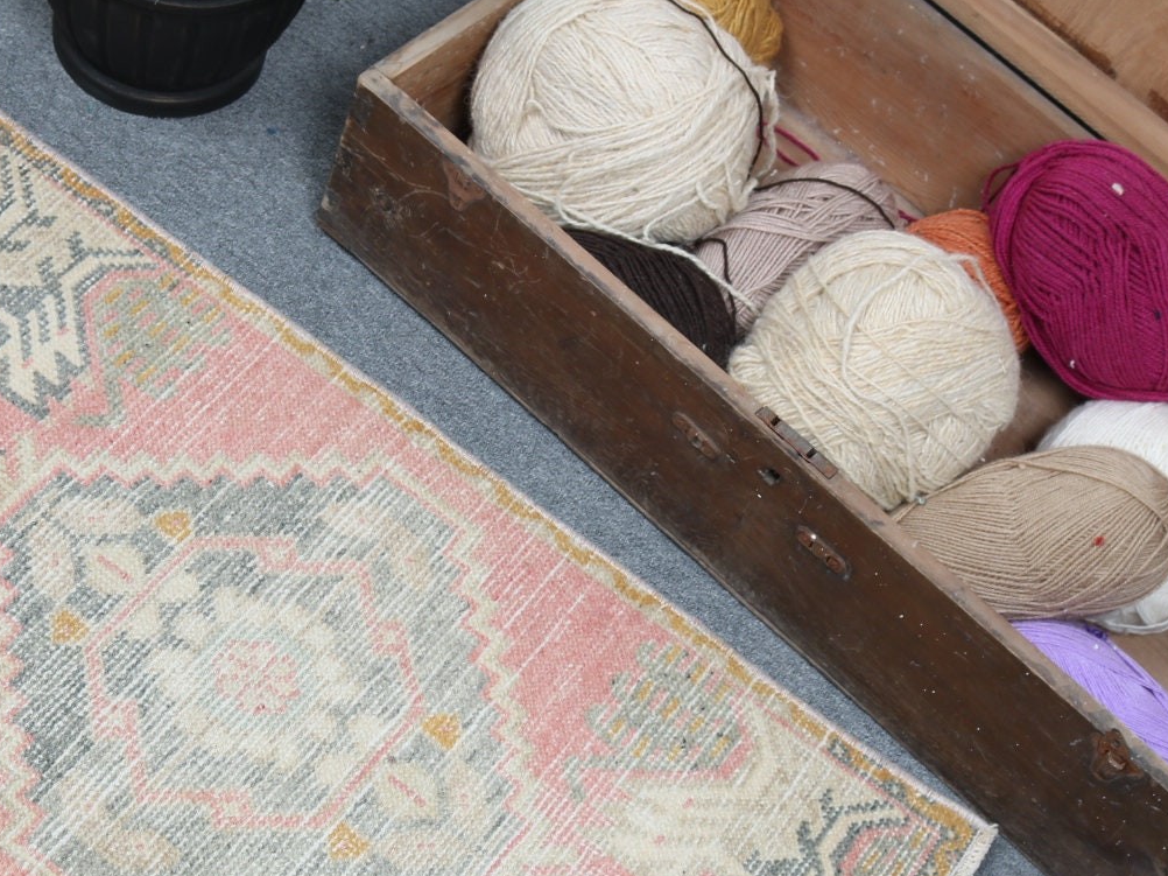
**the camera and the white yarn ball near 624,111 less than 0.53 m apart? Yes or no?**
no

**What distance is there between point 50,348 and the magenta yarn ball near 1113,274?**
0.60 m

**What's the camera's distance to the purple yarn skein near 1142,706?**
1.29 m

**The purple yarn skein near 1142,706 and the white yarn ball near 624,111: distance?**
0.44 m

**Give the depth of the beige yarn ball near 885,364 relative to the camera.**
1.29 m

